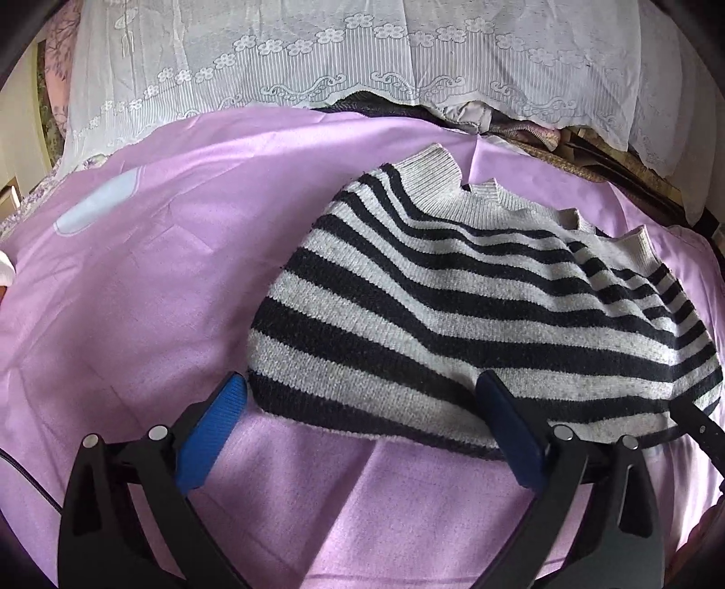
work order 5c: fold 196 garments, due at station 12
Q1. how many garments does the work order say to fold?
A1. it says to fold 196 garments.

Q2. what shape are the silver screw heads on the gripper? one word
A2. round

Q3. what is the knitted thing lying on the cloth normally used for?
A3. it's worn on the upper body to keep warm.

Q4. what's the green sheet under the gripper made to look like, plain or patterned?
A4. the sheet is light purple, not green, and mostly plain

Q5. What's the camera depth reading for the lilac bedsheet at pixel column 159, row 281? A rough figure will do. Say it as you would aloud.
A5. Six inches.

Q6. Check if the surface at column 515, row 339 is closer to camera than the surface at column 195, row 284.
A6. Yep.

